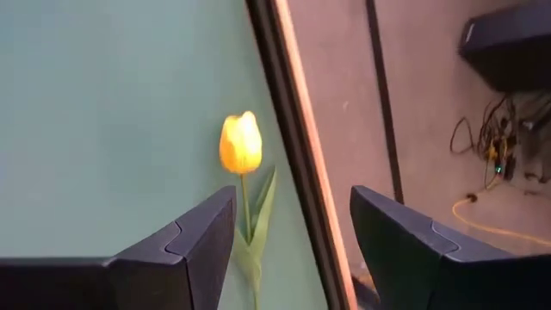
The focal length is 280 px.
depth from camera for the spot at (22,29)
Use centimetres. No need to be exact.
18

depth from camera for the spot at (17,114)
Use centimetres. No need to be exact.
18

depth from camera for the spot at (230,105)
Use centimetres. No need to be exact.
25

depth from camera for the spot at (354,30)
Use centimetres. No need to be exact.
140

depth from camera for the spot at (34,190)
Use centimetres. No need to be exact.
19

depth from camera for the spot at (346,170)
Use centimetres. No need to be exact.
149

